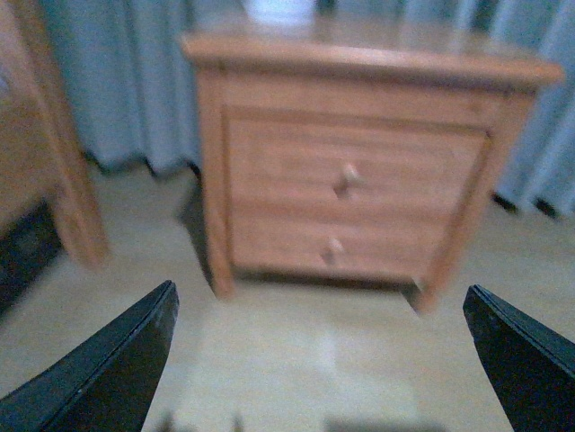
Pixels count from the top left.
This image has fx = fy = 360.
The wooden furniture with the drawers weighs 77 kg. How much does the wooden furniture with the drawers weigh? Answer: It weighs 77 kg.
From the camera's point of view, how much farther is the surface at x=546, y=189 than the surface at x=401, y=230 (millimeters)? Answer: I'd say 445 millimeters.
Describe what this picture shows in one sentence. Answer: A blurry view past two dark gripper fingers shows a wooden piece of furniture with drawers standing on a pale floor in front of blue-grey drapery.
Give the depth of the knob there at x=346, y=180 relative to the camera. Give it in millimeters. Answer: It's about 534 millimeters away.
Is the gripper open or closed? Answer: It is open.
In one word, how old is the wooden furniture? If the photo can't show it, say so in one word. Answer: Unknown
